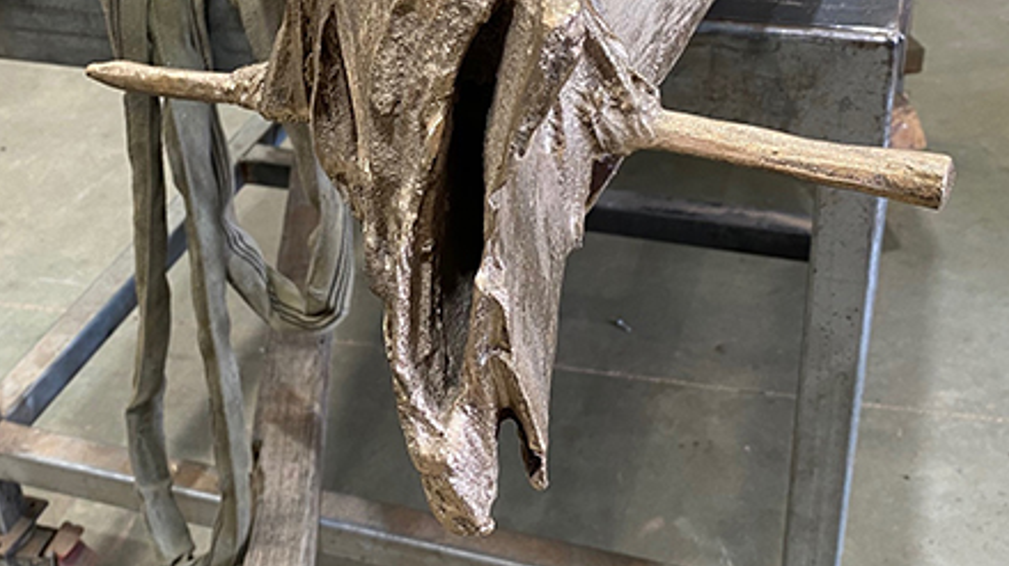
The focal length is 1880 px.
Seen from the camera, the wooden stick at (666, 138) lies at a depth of 4.4 feet.
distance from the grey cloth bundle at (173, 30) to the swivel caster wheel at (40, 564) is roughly 2.5 feet
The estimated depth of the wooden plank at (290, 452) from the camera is 6.5 feet.
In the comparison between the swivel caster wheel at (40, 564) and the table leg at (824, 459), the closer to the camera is the table leg.
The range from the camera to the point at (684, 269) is 9.4 feet.
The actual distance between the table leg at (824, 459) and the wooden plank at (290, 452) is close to 1.8 feet.
